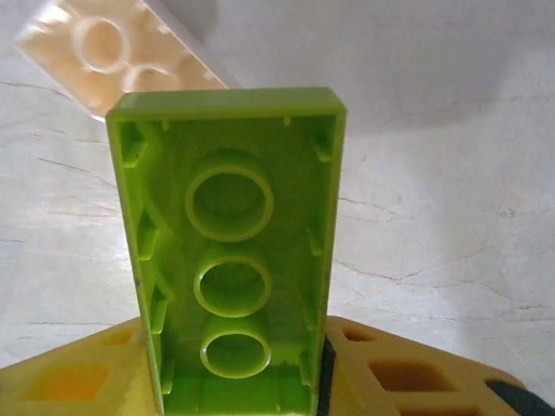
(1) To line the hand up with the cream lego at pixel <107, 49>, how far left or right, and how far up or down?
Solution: 0.033 metres to the left and 0.055 metres up should do it.
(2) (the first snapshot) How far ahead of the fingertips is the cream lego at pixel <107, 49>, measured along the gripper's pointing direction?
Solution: Roughly 0.043 metres ahead of the tips.
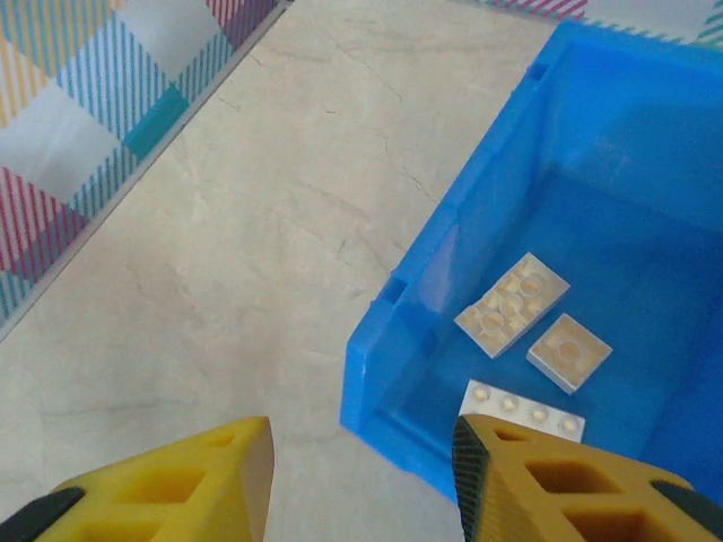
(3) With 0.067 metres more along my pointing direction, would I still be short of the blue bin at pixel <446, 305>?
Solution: Yes
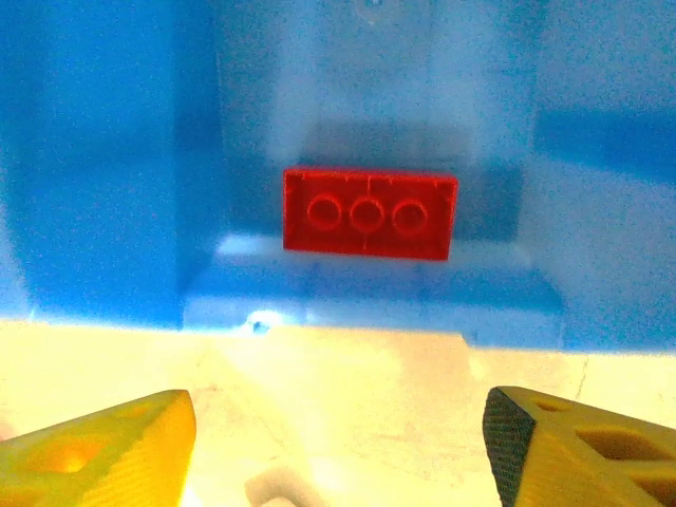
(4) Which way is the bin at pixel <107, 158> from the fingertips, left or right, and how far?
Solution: Should be 0.062 metres to the left.
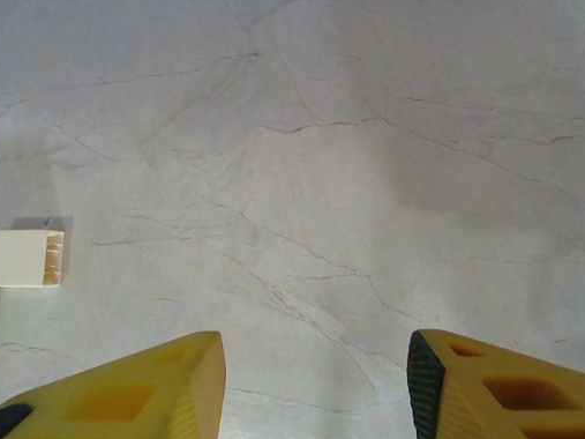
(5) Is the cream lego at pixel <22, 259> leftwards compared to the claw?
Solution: Yes
